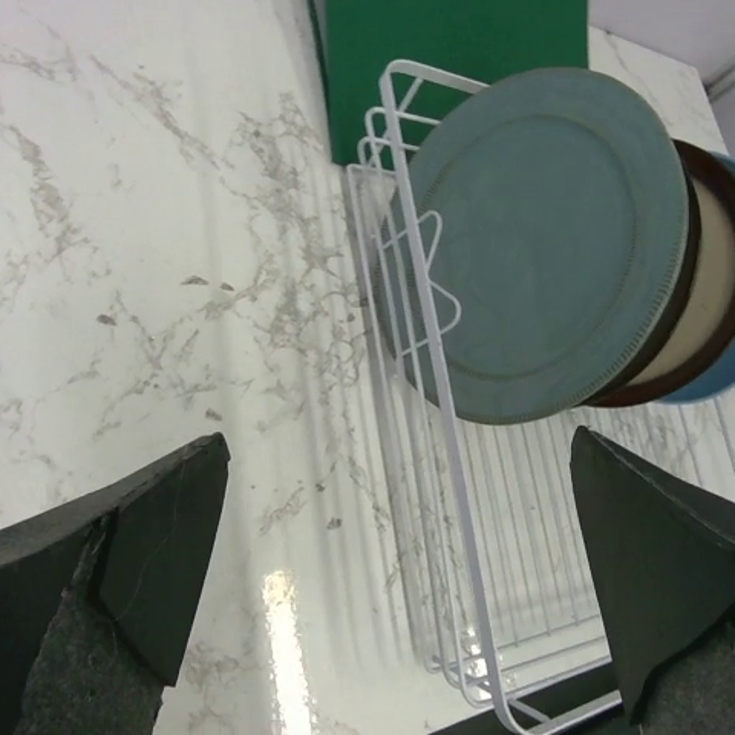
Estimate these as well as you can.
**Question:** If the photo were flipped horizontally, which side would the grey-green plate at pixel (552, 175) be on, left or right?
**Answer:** left

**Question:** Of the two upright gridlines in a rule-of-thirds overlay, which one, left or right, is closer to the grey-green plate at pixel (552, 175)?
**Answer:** right

